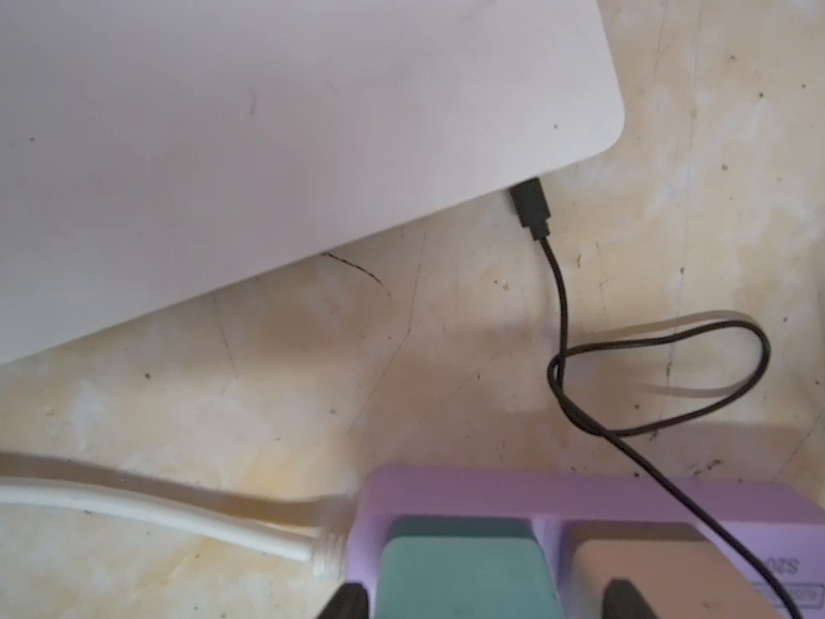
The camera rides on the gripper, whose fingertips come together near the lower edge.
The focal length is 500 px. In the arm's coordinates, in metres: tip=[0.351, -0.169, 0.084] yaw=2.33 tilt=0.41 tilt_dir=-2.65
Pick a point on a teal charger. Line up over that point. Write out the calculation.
Teal charger: pixel (469, 614)
Spot straight below the gripper: (481, 609)
Gap right in the picture ≈ -0.002 m
Gap up in the picture ≈ 0.001 m
Picture right, in the arm's axes = (cos(yaw), sin(yaw)) = (cos(2.33), sin(2.33)) = (-0.688, 0.725)
Picture up, in the arm's axes = (-sin(yaw), cos(yaw)) = (-0.725, -0.688)
Move = gap right × picture right + gap up × picture up = -0.002 × (-0.688, 0.725) + 0.001 × (-0.725, -0.688) = (0.001, -0.002) m
Goal = tip + move = (0.351, -0.169) + (0.001, -0.002) = (0.352, -0.171) m
Length of the move = √(0.001² + (-0.002)²) = 0.002 m
Already lined up (within 0.02 m)? 0.002 < 0.02, so yes
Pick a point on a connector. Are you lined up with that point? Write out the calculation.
Connector: pixel (528, 195)
Spot straight below the gripper: (481, 609)
Gap right in the picture ≈ 0.023 m
Gap up in the picture ≈ 0.083 m
Picture right, in the arm's axes = (cos(yaw), sin(yaw)) = (cos(2.33), sin(2.33)) = (-0.688, 0.725)
Picture up, in the arm's axes = (-sin(yaw), cos(yaw)) = (-0.725, -0.688)
Move = gap right × picture right + gap up × picture up = 0.023 × (-0.688, 0.725) + 0.083 × (-0.725, -0.688) = (-0.076, -0.040) m
Goal = tip + move = (0.351, -0.169) + (-0.076, -0.040) = (0.275, -0.209) m
Length of the move = √((-0.076)² + (-0.040)²) = 0.086 m
Lined up (within 0.02 m)? 0.086 ≥ 0.02, so no
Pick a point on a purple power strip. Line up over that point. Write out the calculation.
Purple power strip: pixel (812, 549)
Spot straight below the gripper: (481, 609)
Gap right in the picture ≈ 0.105 m
Gap up in the picture ≈ -0.016 m (measured in the arm's xy plane; from this camera angle, the point appears above the landing spot)
Picture right, in the arm's axes = (cos(yaw), sin(yaw)) = (cos(2.33), sin(2.33)) = (-0.688, 0.725)
Picture up, in the arm's axes = (-sin(yaw), cos(yaw)) = (-0.725, -0.688)
Move = gap right × picture right + gap up × picture up = 0.105 × (-0.688, 0.725) + (-0.016) × (-0.725, -0.688) = (-0.061, 0.087) m
Goal = tip + move = (0.351, -0.169) + (-0.061, 0.087) = (0.290, -0.082) m
Length of the move = √((-0.061)² + 0.087²) = 0.106 m
Already lined up (within 0.02 m)? 0.106 ≥ 0.02, so no
